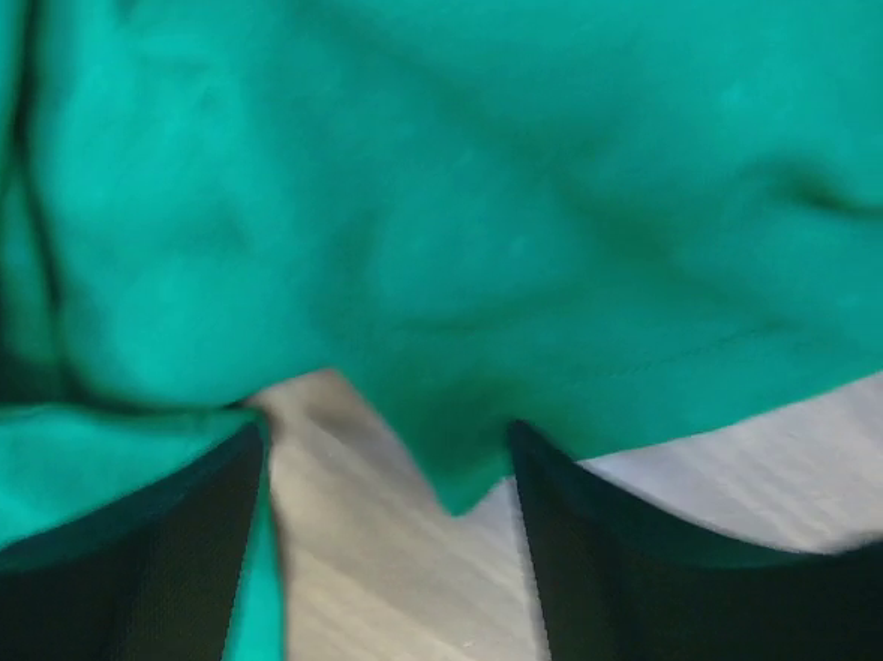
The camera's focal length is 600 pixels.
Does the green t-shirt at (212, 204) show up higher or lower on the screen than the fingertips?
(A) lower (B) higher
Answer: (B)
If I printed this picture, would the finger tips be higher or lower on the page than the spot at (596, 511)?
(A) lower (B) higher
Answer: (B)
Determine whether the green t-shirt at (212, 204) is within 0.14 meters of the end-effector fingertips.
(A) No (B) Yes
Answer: (B)
